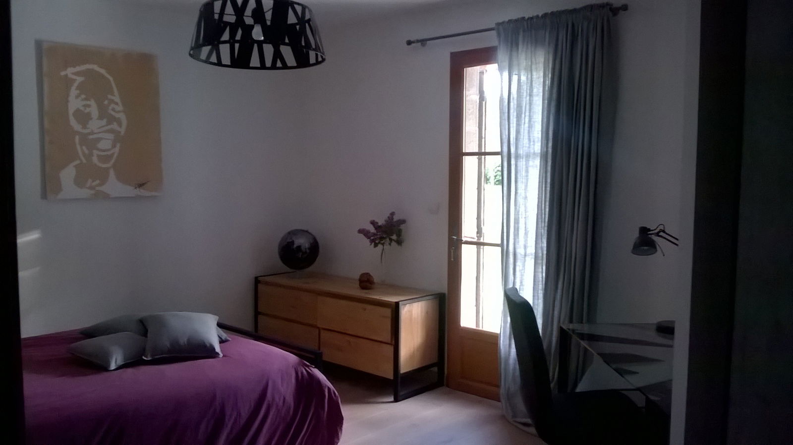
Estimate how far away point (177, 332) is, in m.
3.530
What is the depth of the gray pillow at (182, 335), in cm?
360.0
